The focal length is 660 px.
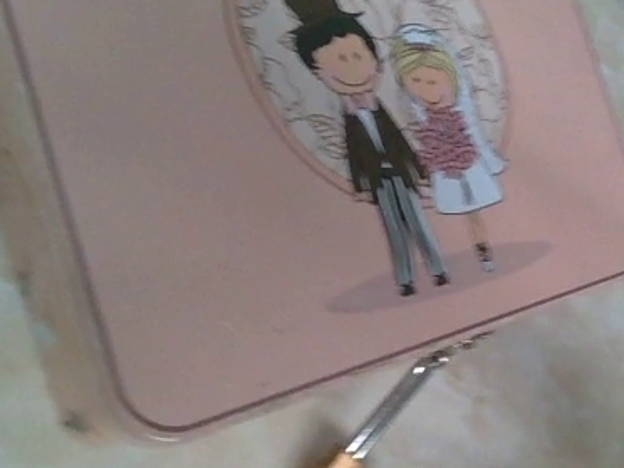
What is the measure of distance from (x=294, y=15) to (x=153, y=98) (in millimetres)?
59

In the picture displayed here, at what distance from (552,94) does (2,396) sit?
9.31 inches

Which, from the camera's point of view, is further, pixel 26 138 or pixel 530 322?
pixel 530 322

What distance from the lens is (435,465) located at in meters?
0.295

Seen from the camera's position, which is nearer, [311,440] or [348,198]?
[348,198]

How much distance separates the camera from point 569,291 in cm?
24.7

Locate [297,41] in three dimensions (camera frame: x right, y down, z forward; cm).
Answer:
(-0.4, -6.0, 21.5)

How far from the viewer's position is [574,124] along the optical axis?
0.277 metres

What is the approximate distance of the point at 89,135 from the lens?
0.174 m

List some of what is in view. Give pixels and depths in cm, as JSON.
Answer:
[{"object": "pink tin", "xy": [200, 148], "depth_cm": 18.8}]

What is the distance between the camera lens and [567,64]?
0.286 meters

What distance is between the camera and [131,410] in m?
0.158

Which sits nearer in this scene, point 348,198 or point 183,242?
point 183,242

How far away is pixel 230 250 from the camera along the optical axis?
0.600 ft

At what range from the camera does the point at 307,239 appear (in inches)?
7.71

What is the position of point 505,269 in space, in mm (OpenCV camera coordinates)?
(70, 13, 233)

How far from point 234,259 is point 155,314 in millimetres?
27

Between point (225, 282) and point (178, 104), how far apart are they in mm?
50
